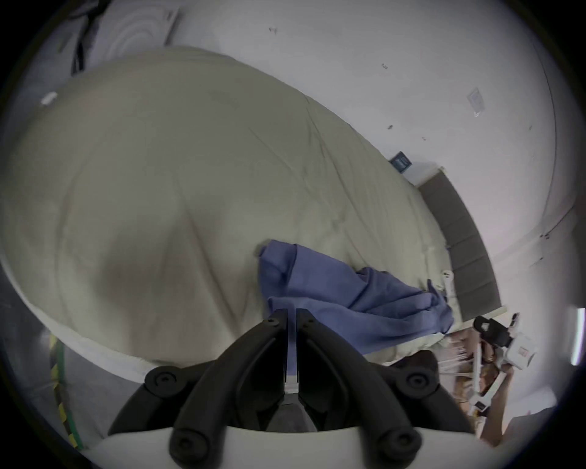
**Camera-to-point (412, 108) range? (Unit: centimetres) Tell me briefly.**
About 77.4 cm.

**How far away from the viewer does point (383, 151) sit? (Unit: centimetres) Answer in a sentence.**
I'd estimate 111.0 cm.

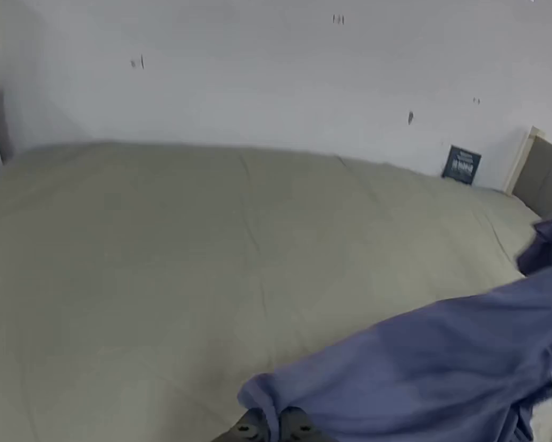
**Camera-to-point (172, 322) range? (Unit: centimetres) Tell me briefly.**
About 36.4 cm.

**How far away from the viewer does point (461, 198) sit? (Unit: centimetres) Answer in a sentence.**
I'd estimate 91.7 cm.

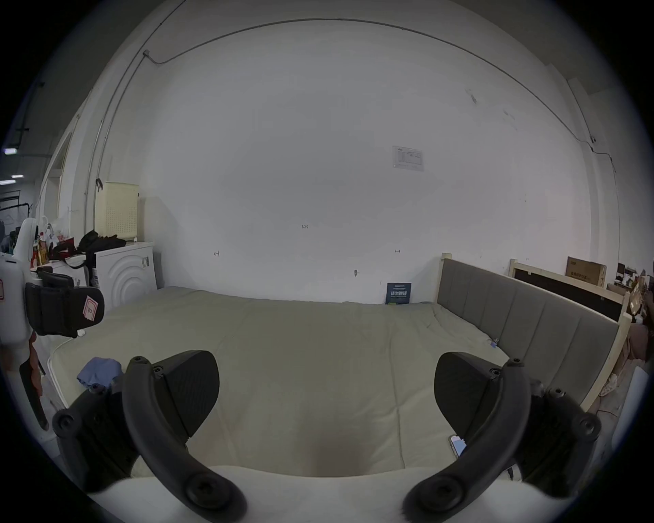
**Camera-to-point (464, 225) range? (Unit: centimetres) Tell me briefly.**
About 118.0 cm.

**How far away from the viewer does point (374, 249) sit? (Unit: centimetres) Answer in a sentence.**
I'd estimate 123.9 cm.

